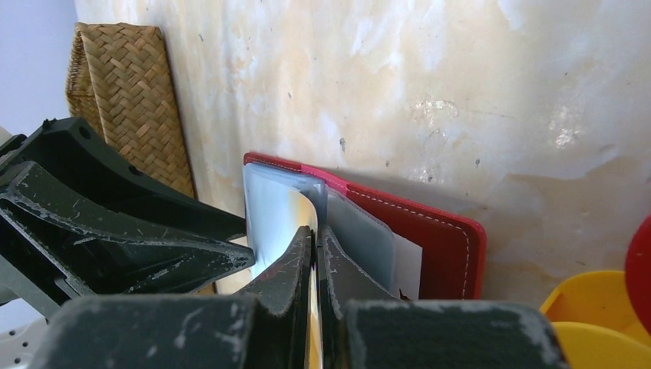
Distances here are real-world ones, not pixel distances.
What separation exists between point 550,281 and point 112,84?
309 millimetres

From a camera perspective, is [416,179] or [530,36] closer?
[530,36]

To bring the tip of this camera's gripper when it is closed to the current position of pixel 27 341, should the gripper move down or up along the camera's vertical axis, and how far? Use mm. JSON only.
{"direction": "down", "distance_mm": 188}

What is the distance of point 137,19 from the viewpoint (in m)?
0.34

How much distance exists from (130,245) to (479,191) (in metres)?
0.17

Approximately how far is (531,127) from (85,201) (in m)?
0.18

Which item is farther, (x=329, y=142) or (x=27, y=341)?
(x=27, y=341)

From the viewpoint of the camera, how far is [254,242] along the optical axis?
205 millimetres

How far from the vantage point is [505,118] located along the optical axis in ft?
0.31

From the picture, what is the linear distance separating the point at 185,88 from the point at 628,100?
284 mm

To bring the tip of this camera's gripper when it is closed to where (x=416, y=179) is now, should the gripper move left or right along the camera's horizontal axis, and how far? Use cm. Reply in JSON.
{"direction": "right", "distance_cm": 3.7}

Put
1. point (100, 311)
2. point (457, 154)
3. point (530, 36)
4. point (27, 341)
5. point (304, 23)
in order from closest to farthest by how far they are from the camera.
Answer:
point (100, 311)
point (530, 36)
point (457, 154)
point (304, 23)
point (27, 341)

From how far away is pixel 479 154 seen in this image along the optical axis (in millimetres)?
103

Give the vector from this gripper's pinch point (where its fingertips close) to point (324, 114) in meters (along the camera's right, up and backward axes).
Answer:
(0.003, 0.054, -0.005)

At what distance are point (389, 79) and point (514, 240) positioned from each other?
6.9cm

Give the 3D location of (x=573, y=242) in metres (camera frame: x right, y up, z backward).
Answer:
(0.067, -0.015, -0.088)

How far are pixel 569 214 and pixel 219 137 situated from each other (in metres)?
0.22

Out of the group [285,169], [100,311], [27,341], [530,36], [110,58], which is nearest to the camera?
[100,311]

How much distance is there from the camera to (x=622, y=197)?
0.259 feet

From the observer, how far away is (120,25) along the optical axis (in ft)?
0.89

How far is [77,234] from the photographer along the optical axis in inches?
6.26

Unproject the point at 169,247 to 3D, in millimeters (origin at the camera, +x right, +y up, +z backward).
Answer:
(-86, -33, -180)

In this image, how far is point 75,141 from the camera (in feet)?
0.56

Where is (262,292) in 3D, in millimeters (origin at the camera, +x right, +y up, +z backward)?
(-15, -25, -78)

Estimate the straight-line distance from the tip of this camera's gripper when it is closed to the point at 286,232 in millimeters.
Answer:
35

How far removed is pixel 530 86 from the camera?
0.09 m

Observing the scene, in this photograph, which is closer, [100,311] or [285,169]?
[100,311]
